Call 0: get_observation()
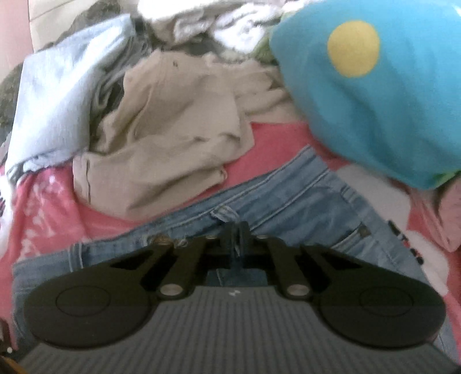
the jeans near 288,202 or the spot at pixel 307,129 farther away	spot at pixel 307,129
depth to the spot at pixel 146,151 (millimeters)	188
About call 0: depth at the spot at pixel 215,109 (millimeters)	235
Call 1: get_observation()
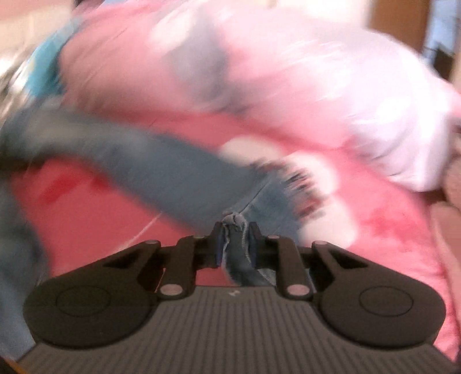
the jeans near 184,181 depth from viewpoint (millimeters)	274
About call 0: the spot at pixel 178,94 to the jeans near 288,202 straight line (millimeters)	149
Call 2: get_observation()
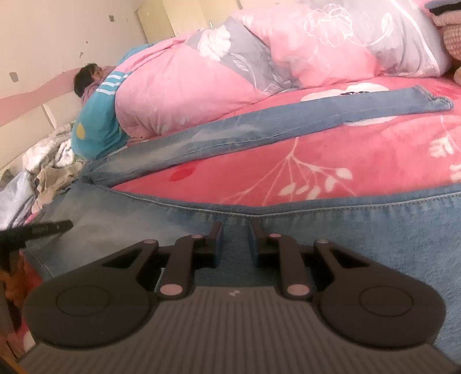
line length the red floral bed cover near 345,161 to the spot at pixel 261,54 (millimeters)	392
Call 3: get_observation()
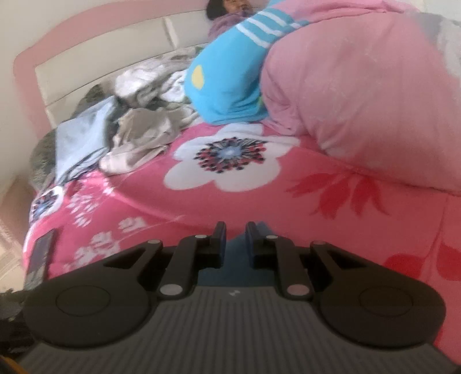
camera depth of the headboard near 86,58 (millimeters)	624
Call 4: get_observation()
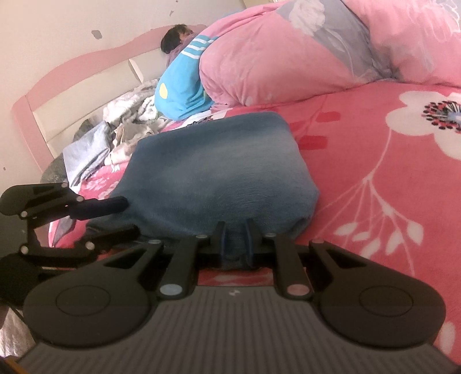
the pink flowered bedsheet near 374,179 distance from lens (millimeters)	168
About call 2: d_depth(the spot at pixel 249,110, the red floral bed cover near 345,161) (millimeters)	279
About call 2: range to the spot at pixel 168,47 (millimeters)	542
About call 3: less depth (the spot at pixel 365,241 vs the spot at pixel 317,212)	spot at pixel 365,241
